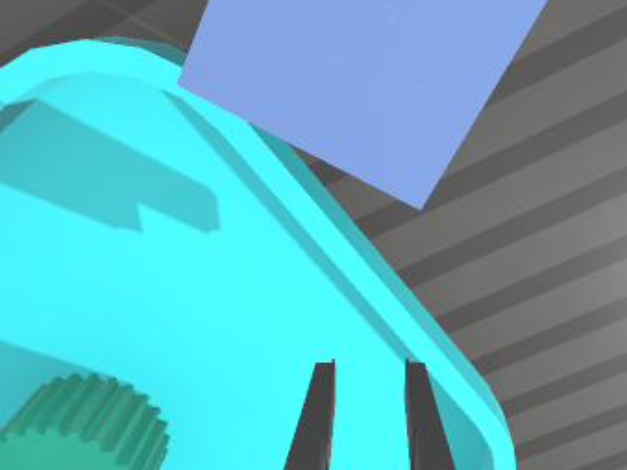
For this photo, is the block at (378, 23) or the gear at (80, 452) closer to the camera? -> the block
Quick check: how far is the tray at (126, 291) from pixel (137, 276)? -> approx. 0.006 m
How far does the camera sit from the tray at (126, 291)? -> approx. 0.158 m
